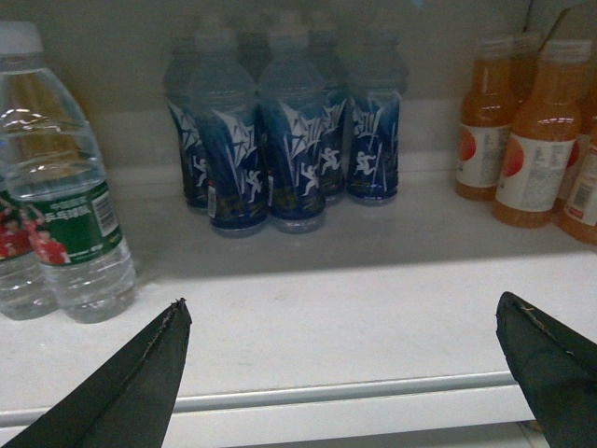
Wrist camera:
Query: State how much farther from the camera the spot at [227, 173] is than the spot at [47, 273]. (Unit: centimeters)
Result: 11.4 cm.
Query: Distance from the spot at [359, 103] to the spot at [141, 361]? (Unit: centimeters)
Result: 41.8 cm.
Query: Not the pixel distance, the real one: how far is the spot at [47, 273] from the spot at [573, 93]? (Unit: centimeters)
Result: 51.1 cm.
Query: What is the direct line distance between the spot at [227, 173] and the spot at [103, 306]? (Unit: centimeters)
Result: 17.6 cm.
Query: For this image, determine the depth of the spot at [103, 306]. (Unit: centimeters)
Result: 31.1 cm.
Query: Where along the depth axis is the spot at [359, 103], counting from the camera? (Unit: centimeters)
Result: 44.0 cm.
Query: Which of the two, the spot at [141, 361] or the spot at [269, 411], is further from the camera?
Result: The spot at [269, 411].
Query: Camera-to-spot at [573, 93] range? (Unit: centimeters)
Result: 37.9 cm.
